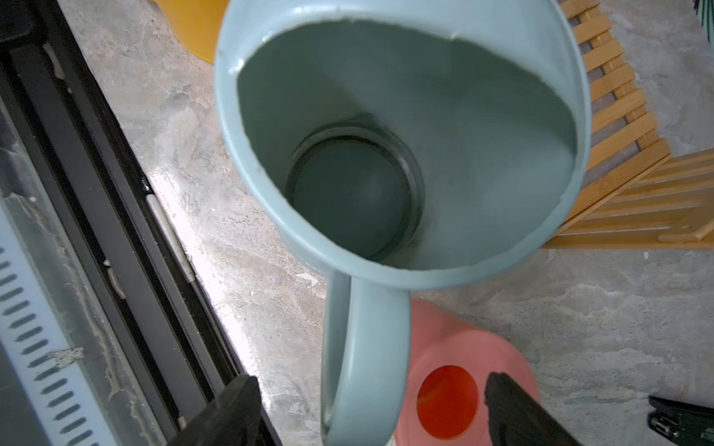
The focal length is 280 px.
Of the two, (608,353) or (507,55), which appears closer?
(507,55)

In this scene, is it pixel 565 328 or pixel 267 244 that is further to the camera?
pixel 565 328

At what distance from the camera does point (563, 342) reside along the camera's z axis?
311mm

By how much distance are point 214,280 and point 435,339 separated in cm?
20.1

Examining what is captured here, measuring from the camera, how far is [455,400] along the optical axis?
0.557 ft

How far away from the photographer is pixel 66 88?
25.2cm

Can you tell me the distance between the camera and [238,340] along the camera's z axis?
263 mm

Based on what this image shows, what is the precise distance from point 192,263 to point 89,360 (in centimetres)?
10.5

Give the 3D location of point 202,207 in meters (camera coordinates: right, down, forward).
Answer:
(-0.139, -0.013, 0.262)

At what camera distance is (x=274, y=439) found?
26.2 centimetres

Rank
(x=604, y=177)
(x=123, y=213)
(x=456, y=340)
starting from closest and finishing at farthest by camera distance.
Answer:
(x=456, y=340) < (x=123, y=213) < (x=604, y=177)

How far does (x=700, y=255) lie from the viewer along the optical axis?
347 millimetres

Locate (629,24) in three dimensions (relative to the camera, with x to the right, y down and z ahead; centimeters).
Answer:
(35.5, -24.0, 35.6)

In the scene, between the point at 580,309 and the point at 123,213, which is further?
the point at 580,309

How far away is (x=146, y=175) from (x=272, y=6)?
25.7 centimetres

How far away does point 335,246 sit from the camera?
6.9 cm

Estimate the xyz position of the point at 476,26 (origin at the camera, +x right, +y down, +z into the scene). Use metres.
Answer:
(0.027, -0.042, 0.064)

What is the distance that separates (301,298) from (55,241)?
0.663 feet

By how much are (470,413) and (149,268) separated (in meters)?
0.275

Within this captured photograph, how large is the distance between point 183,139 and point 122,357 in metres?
0.183

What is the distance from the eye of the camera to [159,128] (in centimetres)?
26.0

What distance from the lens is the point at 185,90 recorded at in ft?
0.868

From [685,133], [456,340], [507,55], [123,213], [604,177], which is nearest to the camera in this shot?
[507,55]
